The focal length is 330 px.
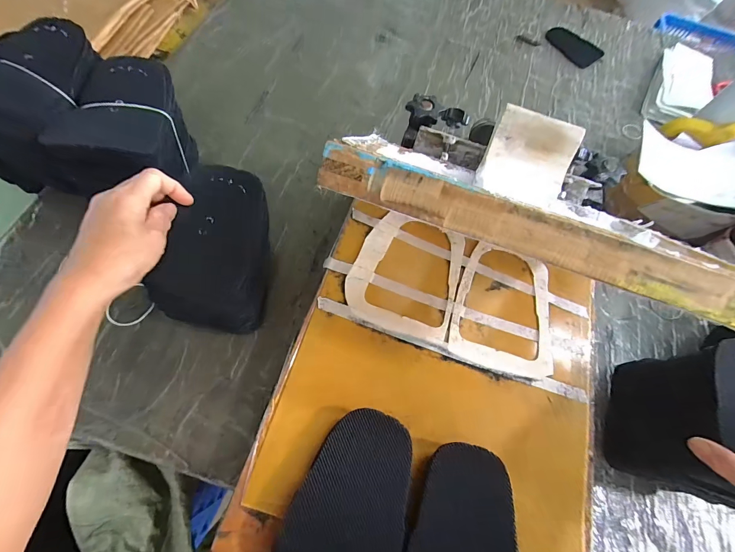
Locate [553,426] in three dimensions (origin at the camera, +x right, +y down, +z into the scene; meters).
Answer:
(0.217, 0.176, 0.390)

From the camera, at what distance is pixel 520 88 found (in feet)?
2.31

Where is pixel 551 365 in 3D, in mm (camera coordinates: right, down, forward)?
(229, 111, 416)

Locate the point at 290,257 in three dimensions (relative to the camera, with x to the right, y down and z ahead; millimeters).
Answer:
(-112, -27, 490)

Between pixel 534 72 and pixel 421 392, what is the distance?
2.416 ft

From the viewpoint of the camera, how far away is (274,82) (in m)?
0.62

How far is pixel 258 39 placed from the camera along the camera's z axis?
0.66 metres

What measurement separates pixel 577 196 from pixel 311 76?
50.8cm

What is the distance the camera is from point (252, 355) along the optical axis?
41.7 cm

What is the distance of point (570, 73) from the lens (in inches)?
29.07

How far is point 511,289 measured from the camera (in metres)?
0.46

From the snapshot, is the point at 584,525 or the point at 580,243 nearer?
the point at 580,243

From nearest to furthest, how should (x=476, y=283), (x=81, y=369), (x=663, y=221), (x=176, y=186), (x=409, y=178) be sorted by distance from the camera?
(x=409, y=178) → (x=81, y=369) → (x=176, y=186) → (x=476, y=283) → (x=663, y=221)

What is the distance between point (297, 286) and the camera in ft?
1.55

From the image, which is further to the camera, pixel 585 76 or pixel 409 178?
pixel 585 76

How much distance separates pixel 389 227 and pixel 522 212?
26.3cm

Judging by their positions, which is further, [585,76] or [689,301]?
[585,76]

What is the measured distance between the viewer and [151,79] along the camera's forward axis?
383 millimetres

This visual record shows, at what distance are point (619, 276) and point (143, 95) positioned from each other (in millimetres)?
489

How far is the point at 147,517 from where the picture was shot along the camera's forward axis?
0.45 m

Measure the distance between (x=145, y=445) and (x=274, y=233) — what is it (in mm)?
299

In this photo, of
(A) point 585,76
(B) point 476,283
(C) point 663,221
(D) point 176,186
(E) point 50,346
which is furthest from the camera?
(A) point 585,76

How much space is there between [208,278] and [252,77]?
45.7cm
